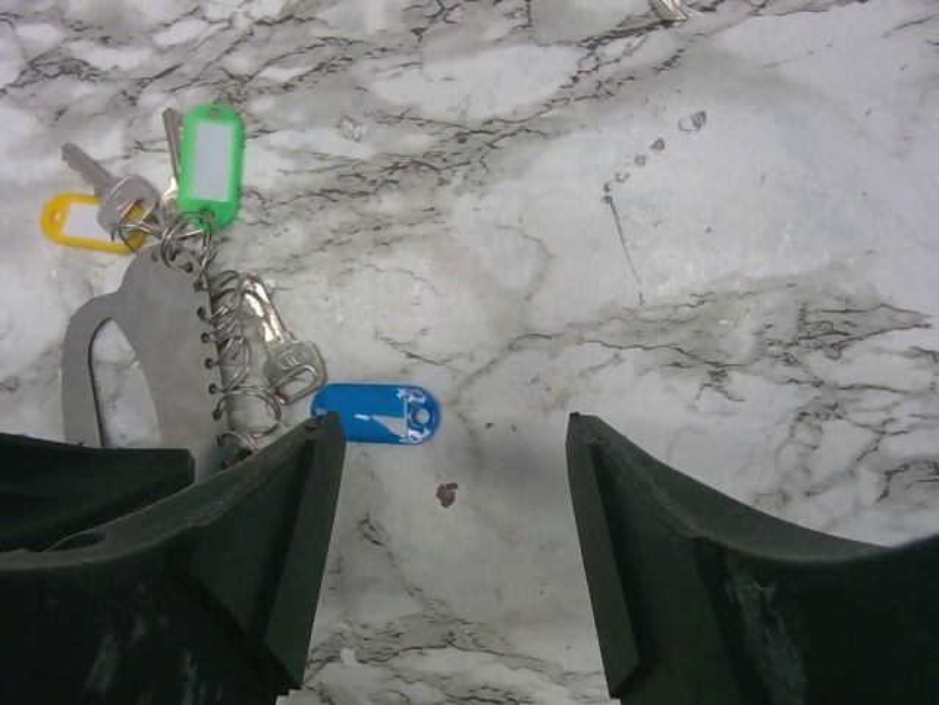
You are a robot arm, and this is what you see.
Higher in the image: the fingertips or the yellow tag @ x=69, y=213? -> In the image, the yellow tag @ x=69, y=213 appears higher than the fingertips.
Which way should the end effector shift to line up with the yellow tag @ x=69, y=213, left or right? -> Pretty sure it's left.
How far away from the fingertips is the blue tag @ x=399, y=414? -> 2.6in away.
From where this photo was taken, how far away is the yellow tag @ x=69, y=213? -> 9.4in or so.
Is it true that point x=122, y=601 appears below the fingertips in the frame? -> Yes.
